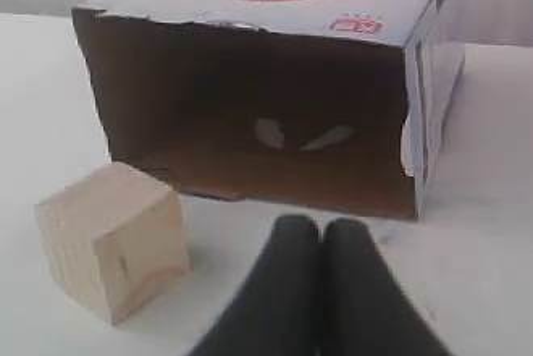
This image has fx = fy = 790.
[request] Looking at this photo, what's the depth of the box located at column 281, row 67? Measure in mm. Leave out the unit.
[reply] 740
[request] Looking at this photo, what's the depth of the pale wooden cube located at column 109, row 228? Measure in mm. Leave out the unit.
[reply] 454
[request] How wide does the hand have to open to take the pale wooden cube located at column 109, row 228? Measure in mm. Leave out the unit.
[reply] 91
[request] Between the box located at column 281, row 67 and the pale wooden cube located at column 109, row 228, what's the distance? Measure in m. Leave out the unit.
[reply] 0.311
